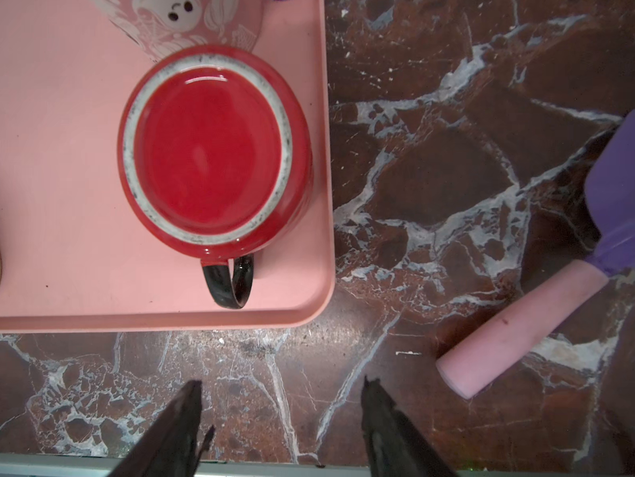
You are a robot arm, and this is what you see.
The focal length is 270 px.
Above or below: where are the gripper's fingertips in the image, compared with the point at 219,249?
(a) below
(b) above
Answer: (a)
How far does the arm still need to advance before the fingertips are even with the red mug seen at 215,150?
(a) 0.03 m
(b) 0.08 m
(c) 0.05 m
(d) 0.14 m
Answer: (c)
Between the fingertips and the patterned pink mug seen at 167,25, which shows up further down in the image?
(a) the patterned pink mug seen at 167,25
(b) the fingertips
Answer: (b)
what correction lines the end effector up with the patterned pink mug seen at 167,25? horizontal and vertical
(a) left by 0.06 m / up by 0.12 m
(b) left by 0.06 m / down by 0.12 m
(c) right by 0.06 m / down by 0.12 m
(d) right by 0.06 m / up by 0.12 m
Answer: (a)
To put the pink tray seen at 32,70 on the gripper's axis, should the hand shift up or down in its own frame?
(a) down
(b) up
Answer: (b)
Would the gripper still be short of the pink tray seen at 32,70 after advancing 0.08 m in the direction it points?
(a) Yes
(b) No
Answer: (a)
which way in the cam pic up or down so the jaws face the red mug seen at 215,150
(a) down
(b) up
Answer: (b)
